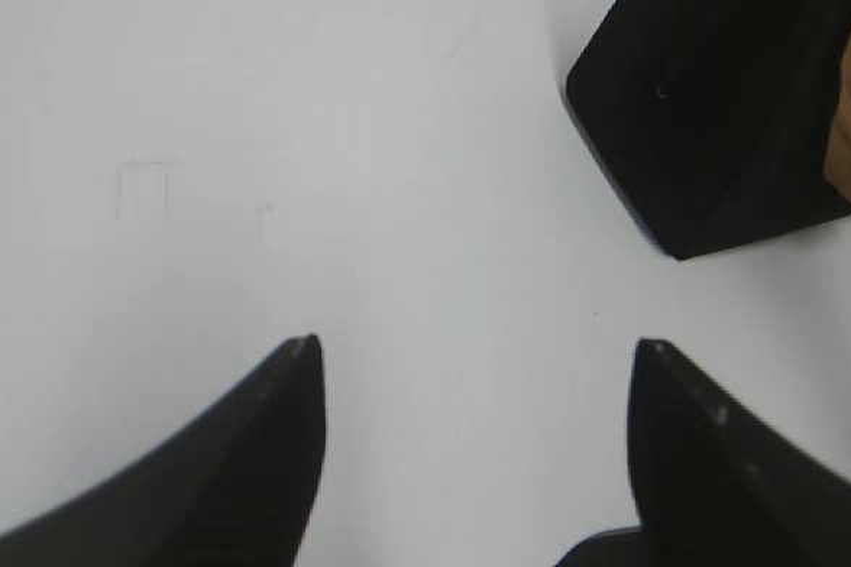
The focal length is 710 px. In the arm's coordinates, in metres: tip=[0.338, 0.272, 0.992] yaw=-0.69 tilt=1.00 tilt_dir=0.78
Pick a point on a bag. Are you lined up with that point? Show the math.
Bag: at (753, 75)
Where the gripper would land, going straight down: below the picture
Error right in the picture ≈ 0.138 m
Error up in the picture ≈ 0.188 m
Picture right, in the arm's axes = (cos(yaw), sin(yaw)) = (cos(-0.69), sin(-0.69)) = (0.771, -0.637)
Picture up, in the arm's axes = (-sin(yaw), cos(yaw)) = (0.637, 0.771)
Move = error right × picture right + error up × picture up = 0.138 × (0.771, -0.637) + 0.188 × (0.637, 0.771) = (0.226, 0.057) m
New position = tip + move = (0.338, 0.272) + (0.226, 0.057) = (0.564, 0.329) m
Length of the move = √(0.226² + 0.057²) = 0.233 m
Lined up (within 0.02 m)? 0.233 ≥ 0.02, so no
